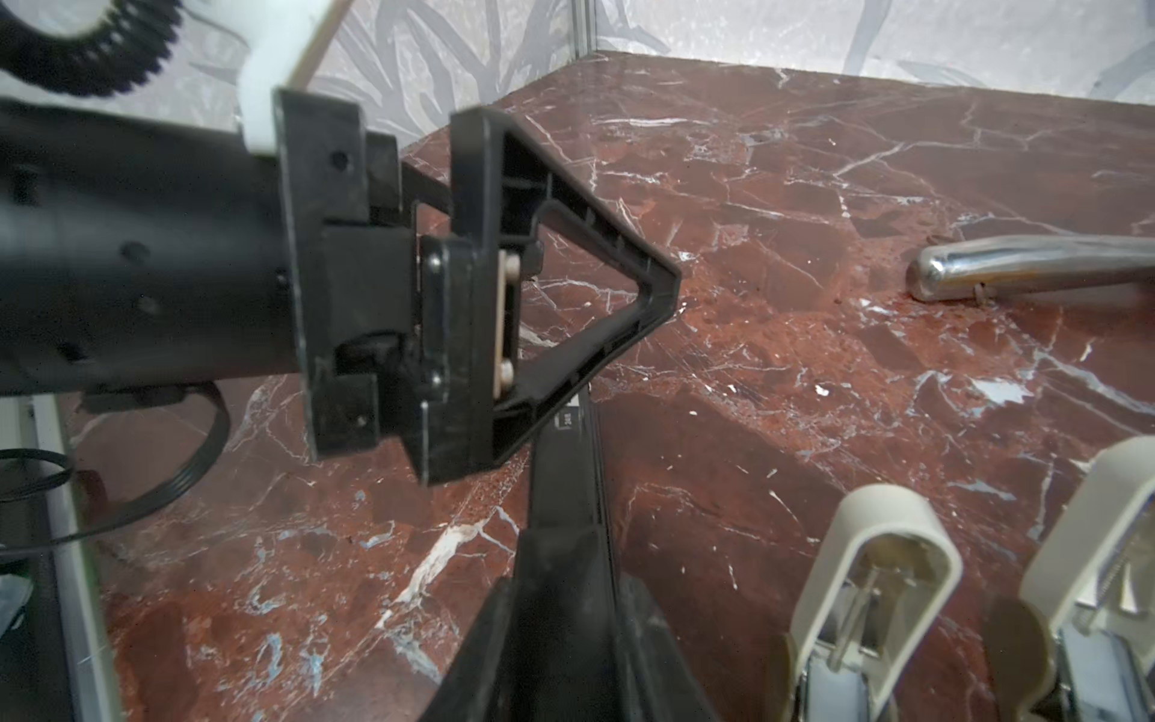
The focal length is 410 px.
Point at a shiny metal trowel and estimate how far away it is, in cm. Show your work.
Location: (1030, 262)
Edge pixels: (1027, 235), (1034, 292)
Apparent span = sqrt((1034 - 1027)^2 + (292 - 235)^2) = 57 px
Physical span ≈ 2.8 cm
Depth = focal length * physical span / apparent span = 410 * 2.8 / 57 = 20.1 cm
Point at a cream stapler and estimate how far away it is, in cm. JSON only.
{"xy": [876, 594], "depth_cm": 11.0}
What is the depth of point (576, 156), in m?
0.403
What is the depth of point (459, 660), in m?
0.069
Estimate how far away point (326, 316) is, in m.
0.076
